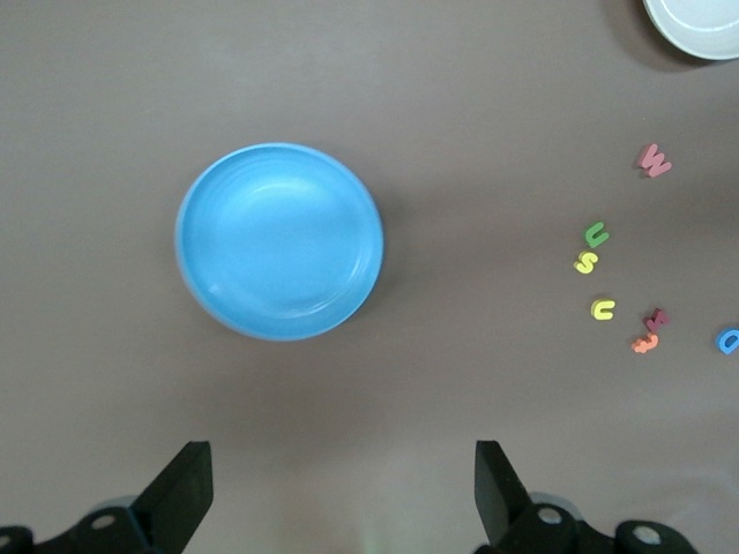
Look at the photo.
The camera sees pixel (233, 426) at a depth of 521 mm.
Between pixel (696, 373) and pixel (92, 300), the more distant from the lens is pixel (696, 373).
Pixel (719, 427) and pixel (505, 317) differ in depth, and the closer of them is pixel (505, 317).
The distance from the camera to pixel (530, 373) comes out to 544 mm.
Along the camera's viewing axis, pixel (682, 196) is 494 mm out.
The Euclidean distance from pixel (233, 426) to pixel (505, 317) measures 340 mm.
